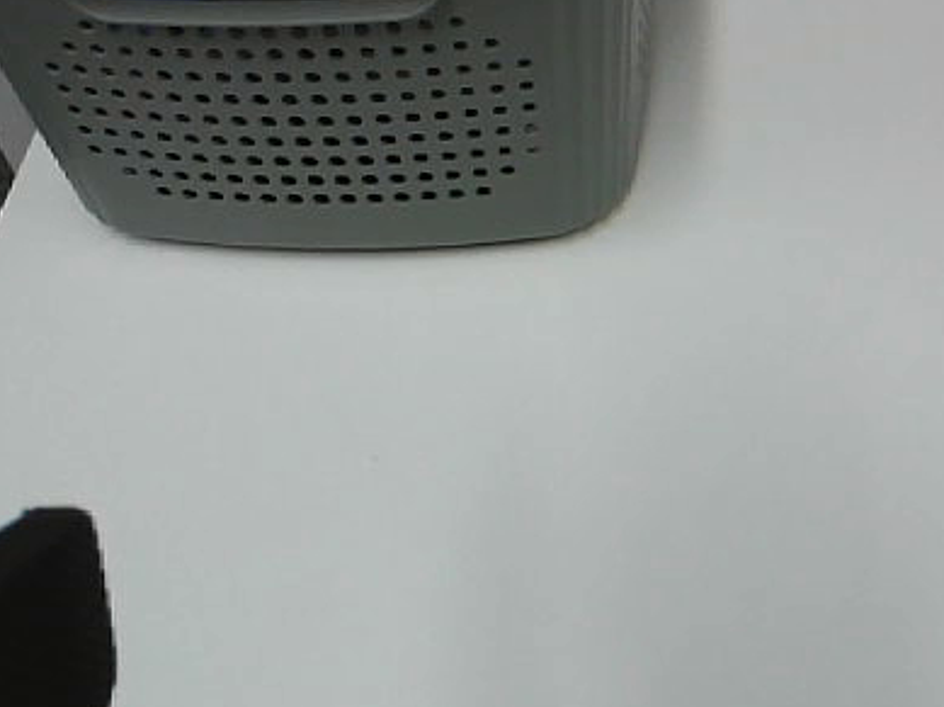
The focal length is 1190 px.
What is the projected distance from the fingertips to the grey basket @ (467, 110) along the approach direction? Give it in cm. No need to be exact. 31 centimetres
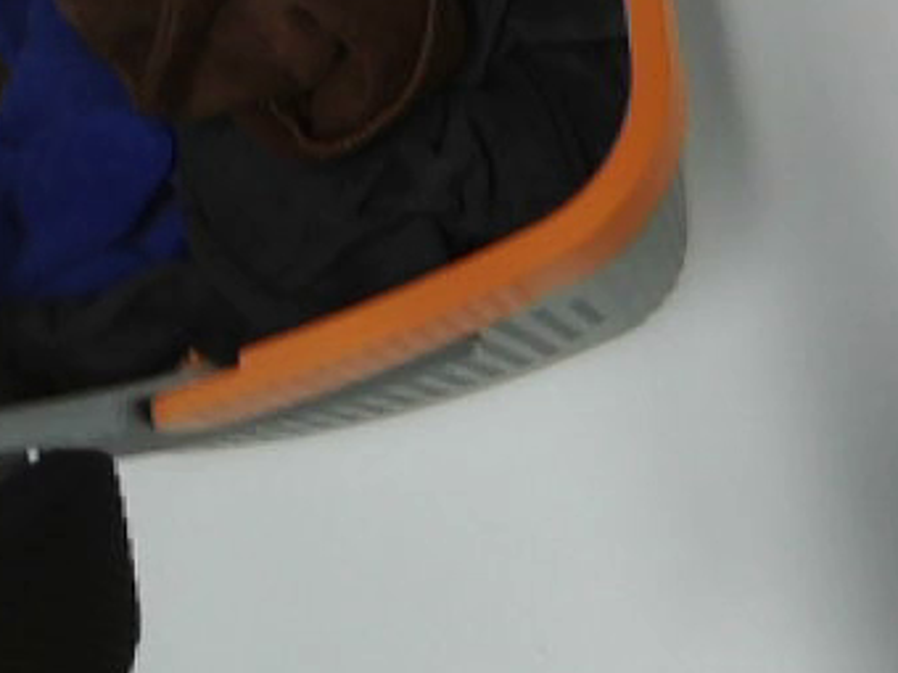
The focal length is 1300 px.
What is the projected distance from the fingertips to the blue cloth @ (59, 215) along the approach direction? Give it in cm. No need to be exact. 31 centimetres
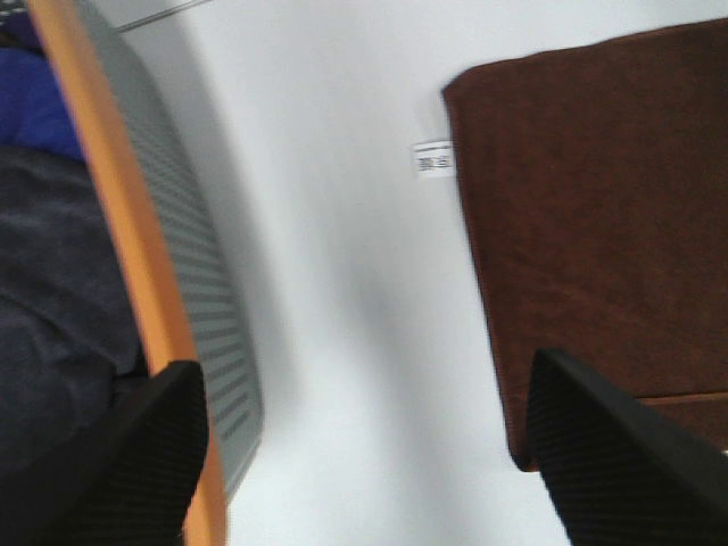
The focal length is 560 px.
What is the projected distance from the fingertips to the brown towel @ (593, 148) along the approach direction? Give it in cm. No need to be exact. 31 centimetres
